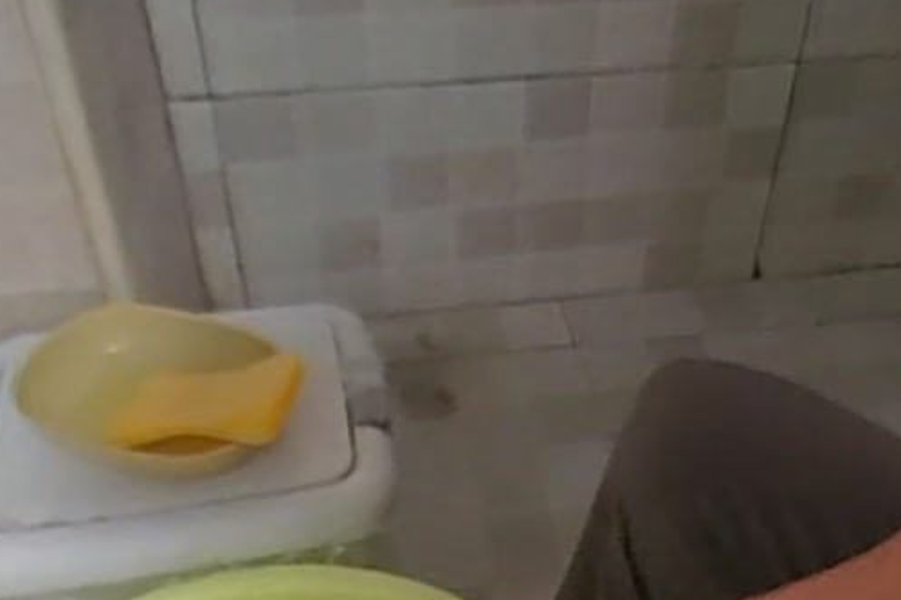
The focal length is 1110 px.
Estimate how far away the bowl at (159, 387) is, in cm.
65.1
